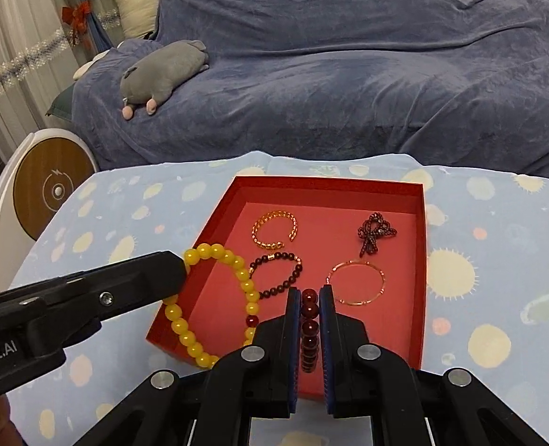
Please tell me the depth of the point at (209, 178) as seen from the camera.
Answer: About 48.8cm.
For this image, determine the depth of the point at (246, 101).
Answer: It's about 86.2cm away.
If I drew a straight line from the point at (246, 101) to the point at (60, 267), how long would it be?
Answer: Estimated: 70.0cm.
